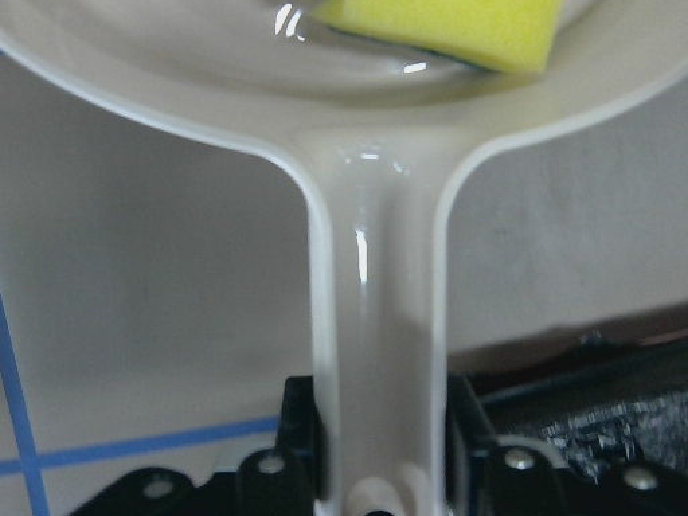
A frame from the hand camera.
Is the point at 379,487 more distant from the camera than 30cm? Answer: No
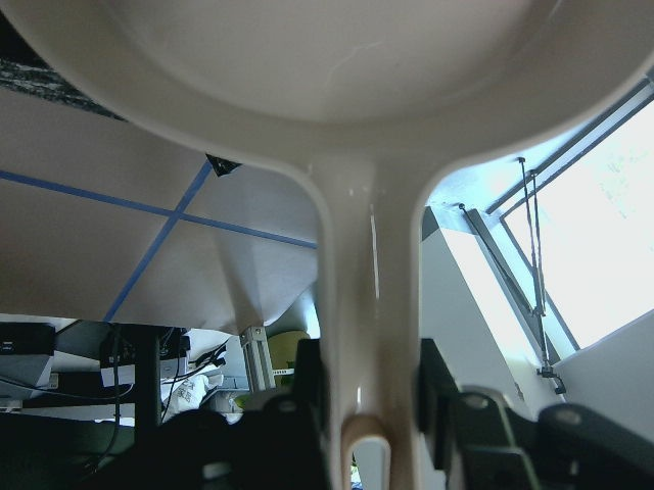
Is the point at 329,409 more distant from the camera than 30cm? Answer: No
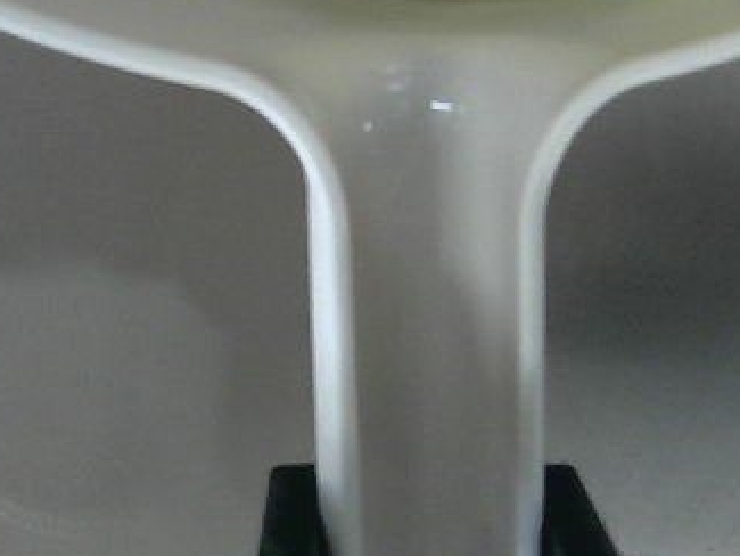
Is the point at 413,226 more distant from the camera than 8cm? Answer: Yes
